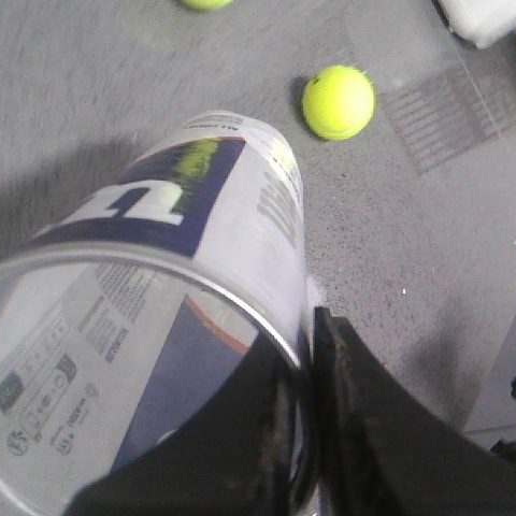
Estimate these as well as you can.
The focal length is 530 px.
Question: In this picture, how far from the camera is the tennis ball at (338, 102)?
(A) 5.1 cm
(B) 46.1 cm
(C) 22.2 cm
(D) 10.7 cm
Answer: B

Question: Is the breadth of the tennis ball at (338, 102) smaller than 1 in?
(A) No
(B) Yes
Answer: A

